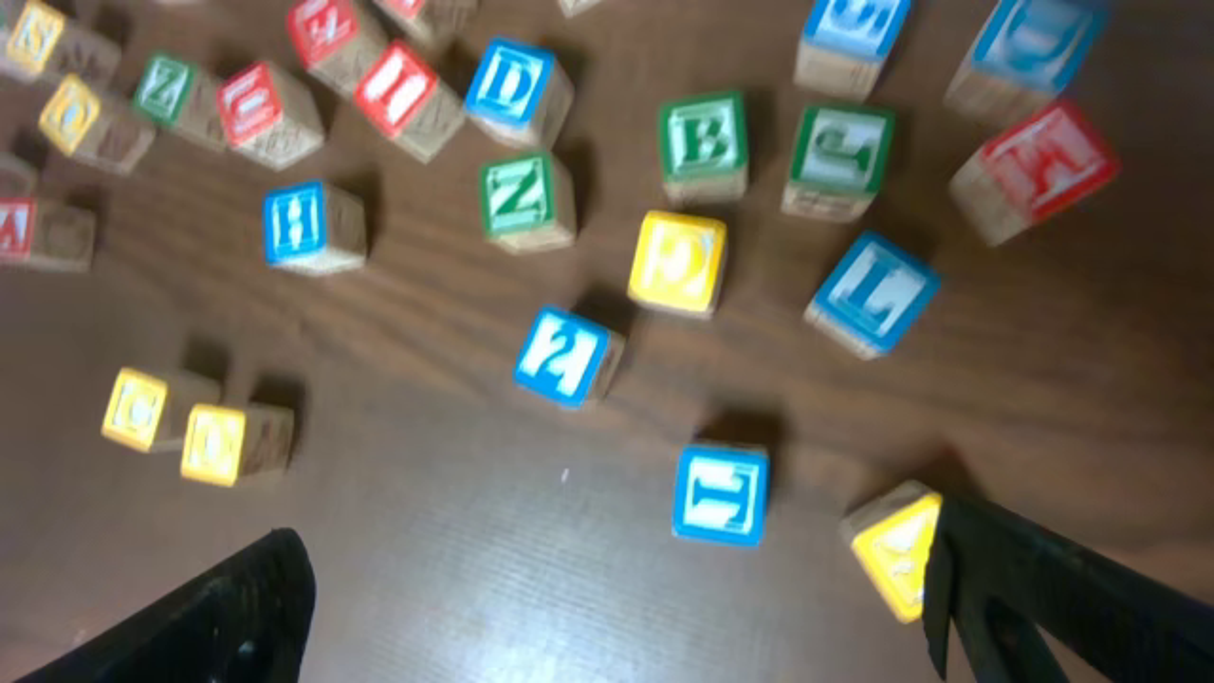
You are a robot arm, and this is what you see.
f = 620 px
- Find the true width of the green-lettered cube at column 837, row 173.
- 3.0 centimetres
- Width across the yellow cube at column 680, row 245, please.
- 3.1 centimetres
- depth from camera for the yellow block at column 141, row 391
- 27.3 centimetres
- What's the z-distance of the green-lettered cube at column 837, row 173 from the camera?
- 21.1 centimetres
